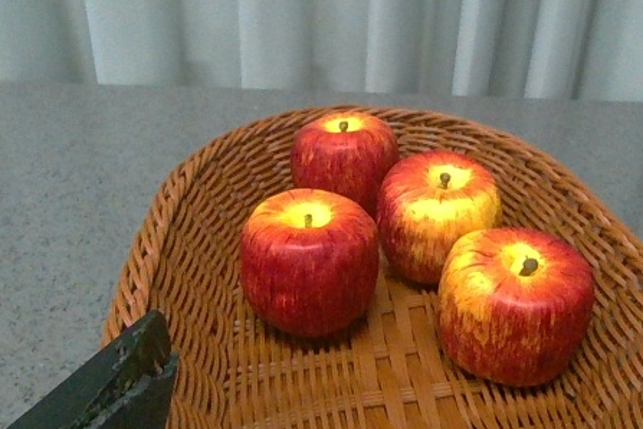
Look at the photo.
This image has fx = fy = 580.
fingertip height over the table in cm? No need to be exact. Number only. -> 15
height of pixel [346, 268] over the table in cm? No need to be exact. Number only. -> 6
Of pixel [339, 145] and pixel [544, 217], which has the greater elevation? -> pixel [339, 145]
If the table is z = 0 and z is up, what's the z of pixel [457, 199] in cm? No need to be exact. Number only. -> 7
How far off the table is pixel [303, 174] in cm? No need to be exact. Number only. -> 6
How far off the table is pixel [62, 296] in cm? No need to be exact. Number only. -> 0
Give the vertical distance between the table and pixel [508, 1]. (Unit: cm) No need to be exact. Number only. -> 10
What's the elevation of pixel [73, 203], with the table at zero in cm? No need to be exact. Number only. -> 0
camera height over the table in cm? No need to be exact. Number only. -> 22
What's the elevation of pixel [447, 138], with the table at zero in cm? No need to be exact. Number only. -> 6
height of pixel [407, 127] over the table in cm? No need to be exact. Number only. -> 6
